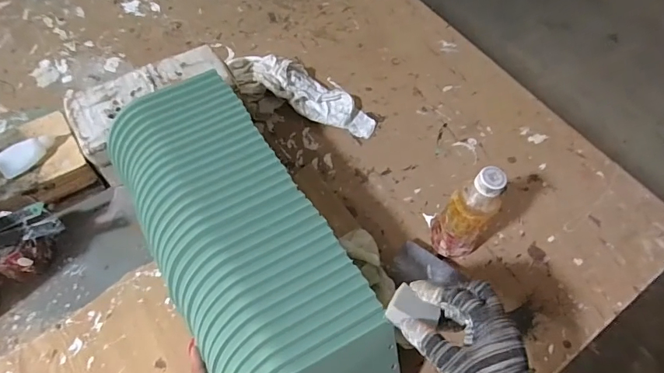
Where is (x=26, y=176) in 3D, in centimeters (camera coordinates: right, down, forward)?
(-39.0, -1.2, 55.5)

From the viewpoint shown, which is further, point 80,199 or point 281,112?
point 281,112

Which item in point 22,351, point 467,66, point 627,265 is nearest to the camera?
point 22,351

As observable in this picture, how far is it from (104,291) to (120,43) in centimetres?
45.7

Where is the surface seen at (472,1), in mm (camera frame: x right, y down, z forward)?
(787, -1040, 2434)

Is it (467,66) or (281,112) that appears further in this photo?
(467,66)

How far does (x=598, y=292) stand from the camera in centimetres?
58.9

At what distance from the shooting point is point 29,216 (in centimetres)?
52.7

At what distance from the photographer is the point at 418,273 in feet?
1.859

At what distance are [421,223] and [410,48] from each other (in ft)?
1.206

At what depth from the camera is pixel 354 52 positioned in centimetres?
80.8

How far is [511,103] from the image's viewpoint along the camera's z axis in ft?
2.483

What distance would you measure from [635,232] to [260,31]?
713 mm

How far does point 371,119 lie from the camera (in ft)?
2.361

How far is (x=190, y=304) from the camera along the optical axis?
1.470 ft

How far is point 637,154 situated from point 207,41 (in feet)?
6.487

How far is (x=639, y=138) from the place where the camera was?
1.978 metres

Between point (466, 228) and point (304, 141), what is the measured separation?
30.1cm

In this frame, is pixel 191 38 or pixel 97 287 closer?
pixel 97 287

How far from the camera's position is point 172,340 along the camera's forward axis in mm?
528

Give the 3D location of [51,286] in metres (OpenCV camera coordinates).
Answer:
(-0.364, 0.130, 0.564)

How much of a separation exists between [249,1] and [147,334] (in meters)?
0.646

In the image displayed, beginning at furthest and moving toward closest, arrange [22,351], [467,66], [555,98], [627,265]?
[555,98]
[467,66]
[627,265]
[22,351]
